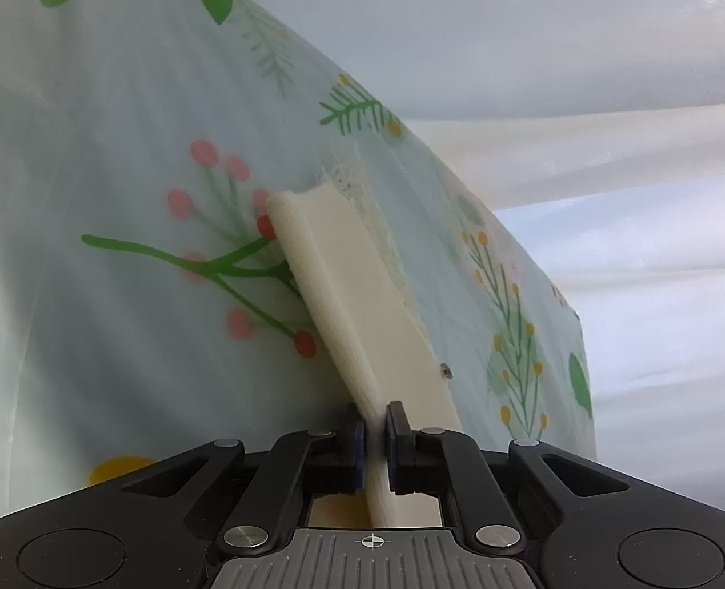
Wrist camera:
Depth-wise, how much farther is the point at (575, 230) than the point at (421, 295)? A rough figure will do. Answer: 14 cm.
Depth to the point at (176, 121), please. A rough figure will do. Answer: 15 cm.
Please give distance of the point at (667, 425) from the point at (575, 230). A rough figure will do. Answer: 25 cm.
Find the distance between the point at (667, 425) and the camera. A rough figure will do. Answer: 38 cm.
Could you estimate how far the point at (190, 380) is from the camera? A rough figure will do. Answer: 12 cm.
